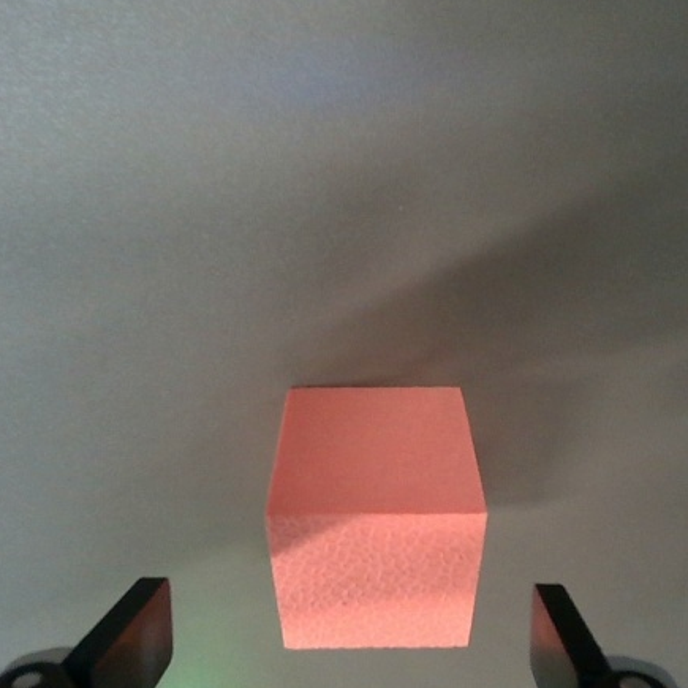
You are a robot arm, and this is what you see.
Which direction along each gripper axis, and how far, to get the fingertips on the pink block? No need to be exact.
Looks like 1 cm to the right, 3 cm up and 0 cm back.
